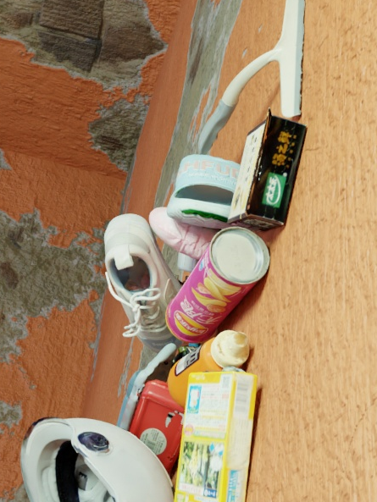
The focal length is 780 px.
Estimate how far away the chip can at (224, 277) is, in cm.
93.3
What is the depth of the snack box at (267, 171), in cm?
85.4
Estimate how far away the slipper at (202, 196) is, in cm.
101.6
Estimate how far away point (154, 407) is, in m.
1.015
